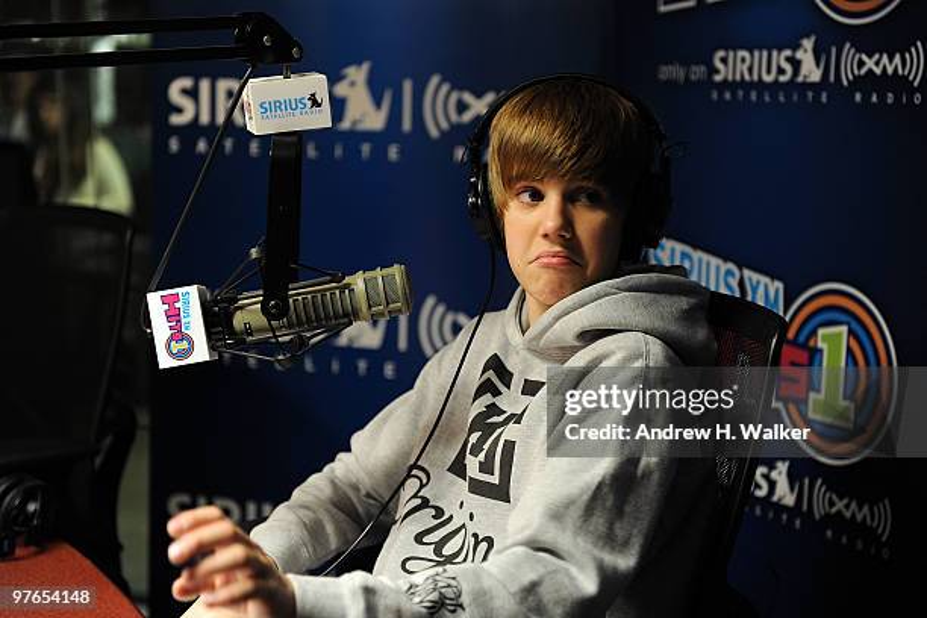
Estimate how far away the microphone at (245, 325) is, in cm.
237.8
